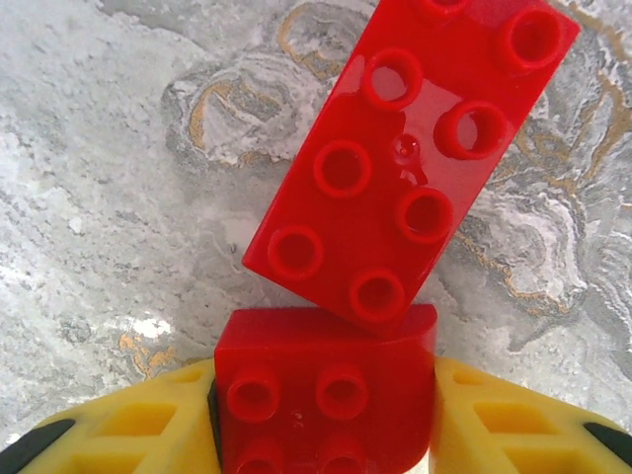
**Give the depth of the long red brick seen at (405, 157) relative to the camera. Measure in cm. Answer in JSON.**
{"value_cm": 6.5}

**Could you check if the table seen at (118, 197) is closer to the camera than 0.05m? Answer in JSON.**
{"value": false}

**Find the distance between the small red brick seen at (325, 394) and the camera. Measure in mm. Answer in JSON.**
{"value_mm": 75}

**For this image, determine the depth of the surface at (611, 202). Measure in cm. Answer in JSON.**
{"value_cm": 8.8}

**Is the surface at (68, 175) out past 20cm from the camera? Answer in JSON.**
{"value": false}

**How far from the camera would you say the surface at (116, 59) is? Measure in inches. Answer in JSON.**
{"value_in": 3.2}

